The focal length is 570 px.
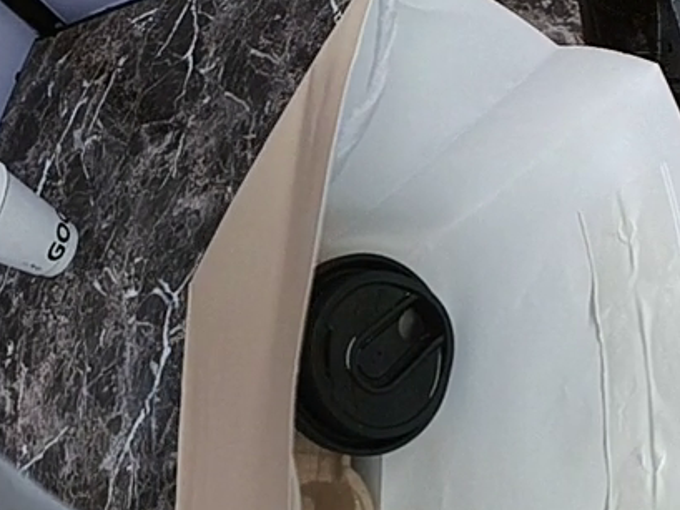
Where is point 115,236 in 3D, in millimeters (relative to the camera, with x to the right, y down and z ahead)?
(-207, -19, 500)

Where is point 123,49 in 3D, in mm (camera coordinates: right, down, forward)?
(-251, -249, 616)

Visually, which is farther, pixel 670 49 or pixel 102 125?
pixel 102 125

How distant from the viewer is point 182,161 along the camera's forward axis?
0.506 m

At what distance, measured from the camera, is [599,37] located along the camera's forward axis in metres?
0.402

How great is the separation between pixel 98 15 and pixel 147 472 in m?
0.619

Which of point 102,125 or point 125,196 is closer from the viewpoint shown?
point 125,196

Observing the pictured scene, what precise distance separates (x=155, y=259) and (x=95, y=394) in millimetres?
128

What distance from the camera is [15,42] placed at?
0.723 meters

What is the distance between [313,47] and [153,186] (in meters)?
0.196

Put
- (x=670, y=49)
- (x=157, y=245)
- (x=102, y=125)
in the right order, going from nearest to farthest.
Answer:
1. (x=670, y=49)
2. (x=157, y=245)
3. (x=102, y=125)

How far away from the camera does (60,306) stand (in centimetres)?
49.5

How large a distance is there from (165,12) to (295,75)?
23.6 centimetres

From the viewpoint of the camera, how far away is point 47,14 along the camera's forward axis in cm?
75.0

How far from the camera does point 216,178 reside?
1.581ft

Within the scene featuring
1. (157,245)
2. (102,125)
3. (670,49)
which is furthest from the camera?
(102,125)

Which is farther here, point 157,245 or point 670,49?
point 157,245

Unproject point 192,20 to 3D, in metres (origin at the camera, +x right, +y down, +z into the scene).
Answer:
(-0.159, -0.264, 0.587)

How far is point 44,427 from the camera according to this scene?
44.9 centimetres

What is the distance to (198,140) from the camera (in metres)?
0.508

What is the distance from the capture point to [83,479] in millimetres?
414

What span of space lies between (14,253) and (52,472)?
20.0 centimetres

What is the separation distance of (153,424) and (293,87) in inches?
12.17
